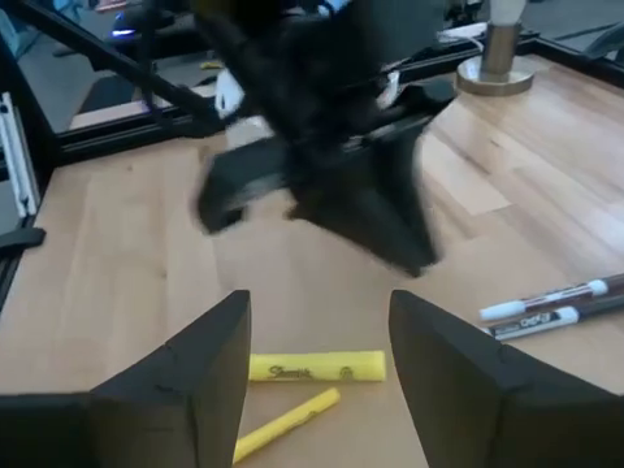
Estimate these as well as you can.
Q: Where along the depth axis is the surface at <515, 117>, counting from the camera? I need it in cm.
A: roughly 51.8 cm
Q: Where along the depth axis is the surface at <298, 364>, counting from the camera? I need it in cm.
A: roughly 27.0 cm
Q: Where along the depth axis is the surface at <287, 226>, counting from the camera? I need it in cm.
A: roughly 40.2 cm
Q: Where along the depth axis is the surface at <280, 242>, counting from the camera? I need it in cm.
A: roughly 38.7 cm
